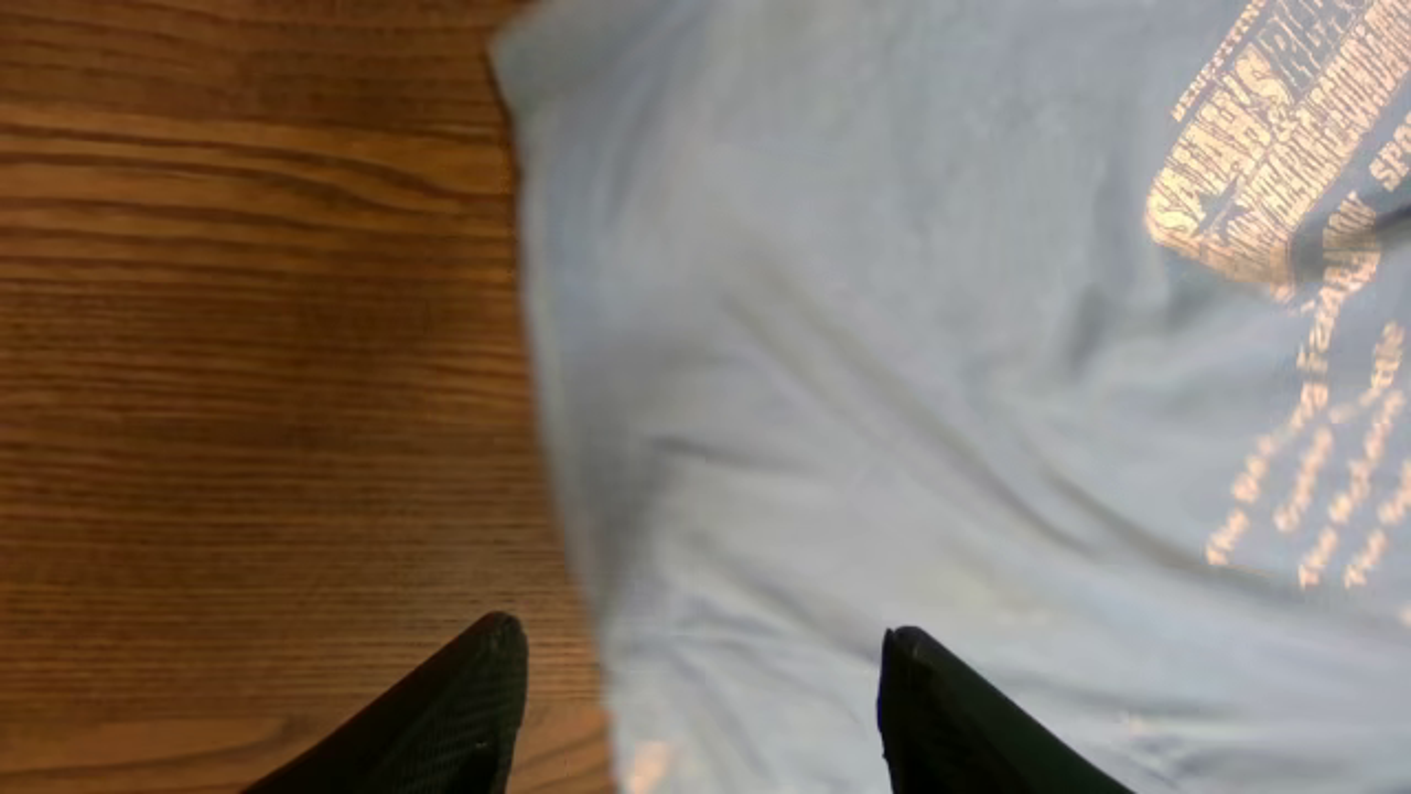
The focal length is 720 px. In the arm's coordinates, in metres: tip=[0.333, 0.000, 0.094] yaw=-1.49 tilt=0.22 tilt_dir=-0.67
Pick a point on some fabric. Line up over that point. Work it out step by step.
Fabric: pixel (966, 254)
Where the gripper would land: (647, 412)
Gap right in the image ~ 0.086 m
Gap up in the image ~ 0.042 m
Image right, in the arm's axes = (cos(yaw), sin(yaw)) = (cos(-1.49), sin(-1.49)) = (0.081, -0.997)
Image up, in the arm's axes = (-sin(yaw), cos(yaw)) = (0.997, 0.081)
Move = gap right * image right + gap up * image up = 0.086 * (0.081, -0.997) + 0.042 * (0.997, 0.081) = (0.049, -0.082) m
Goal = tip + move = (0.333, 0.000) + (0.049, -0.082) = (0.382, -0.082) m
Length of the move = sqrt(0.049**2 + (-0.082)**2) = 0.096 m
Lined up to begin with (within 0.02 m)? 0.096 >= 0.02, so no
